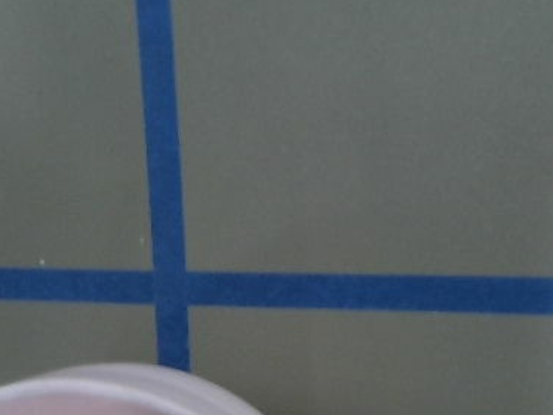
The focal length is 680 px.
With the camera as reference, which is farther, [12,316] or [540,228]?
[12,316]

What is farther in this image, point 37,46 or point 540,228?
point 37,46

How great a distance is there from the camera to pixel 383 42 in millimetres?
178

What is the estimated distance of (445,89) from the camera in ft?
0.579

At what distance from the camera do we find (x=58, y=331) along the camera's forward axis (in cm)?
20.7

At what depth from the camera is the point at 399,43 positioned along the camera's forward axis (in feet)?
0.582

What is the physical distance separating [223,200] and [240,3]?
0.054 m

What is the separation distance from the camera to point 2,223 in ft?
0.676

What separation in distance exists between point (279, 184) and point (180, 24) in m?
0.052

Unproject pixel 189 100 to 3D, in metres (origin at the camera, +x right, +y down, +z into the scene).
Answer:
(-0.024, -0.030, 0.190)

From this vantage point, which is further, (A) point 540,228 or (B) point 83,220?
(B) point 83,220

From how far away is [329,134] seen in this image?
184mm

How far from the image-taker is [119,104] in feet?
0.638

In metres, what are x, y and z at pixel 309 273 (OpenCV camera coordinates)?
(0.009, 0.018, 0.190)

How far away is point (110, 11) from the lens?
191 millimetres

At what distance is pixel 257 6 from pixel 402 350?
10.1 cm

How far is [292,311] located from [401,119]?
61mm

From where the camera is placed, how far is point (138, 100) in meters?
0.193

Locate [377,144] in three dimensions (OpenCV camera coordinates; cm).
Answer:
(2.7, -1.7, 18.2)

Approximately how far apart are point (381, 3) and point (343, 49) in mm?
15

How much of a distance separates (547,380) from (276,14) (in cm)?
12.1
